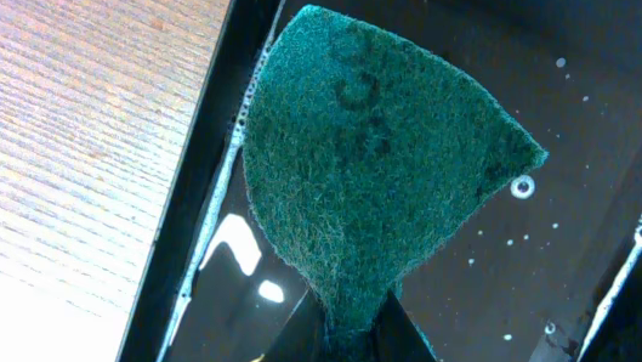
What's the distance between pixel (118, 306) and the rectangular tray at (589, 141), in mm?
Roughly 212 mm.
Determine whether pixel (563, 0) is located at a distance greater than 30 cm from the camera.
No.
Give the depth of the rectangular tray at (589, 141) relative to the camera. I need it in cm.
Roughly 15.1 cm.
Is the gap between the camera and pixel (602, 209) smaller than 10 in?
Yes.
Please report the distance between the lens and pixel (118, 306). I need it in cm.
Roughly 18.1 cm.
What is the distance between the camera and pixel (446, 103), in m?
Roughly 0.081 m.
